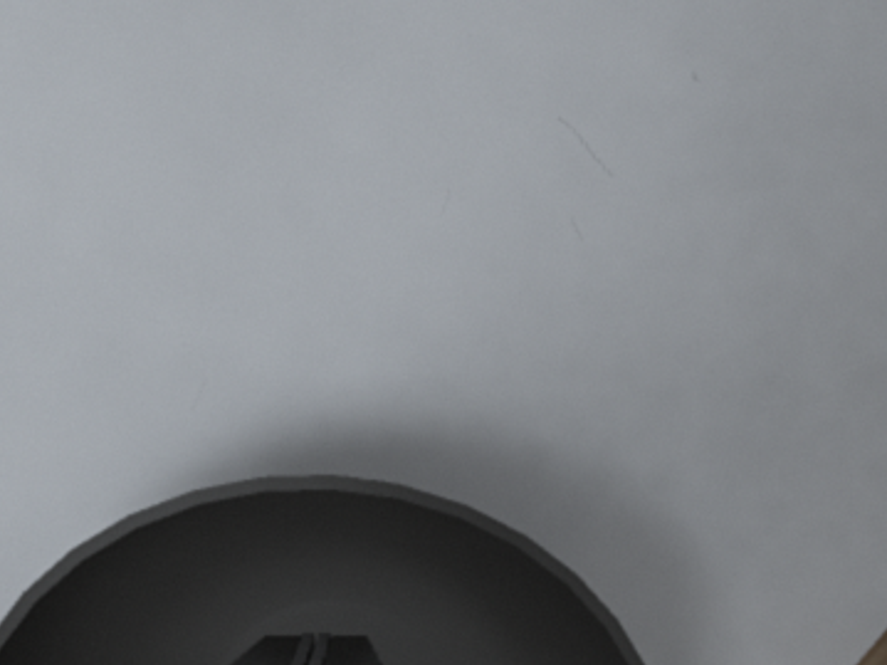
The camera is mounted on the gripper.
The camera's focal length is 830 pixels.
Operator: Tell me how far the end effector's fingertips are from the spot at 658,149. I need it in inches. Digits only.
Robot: 5.3
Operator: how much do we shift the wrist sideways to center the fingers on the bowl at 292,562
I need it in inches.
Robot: left by 0.7
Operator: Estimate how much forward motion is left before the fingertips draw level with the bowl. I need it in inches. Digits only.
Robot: 2.7
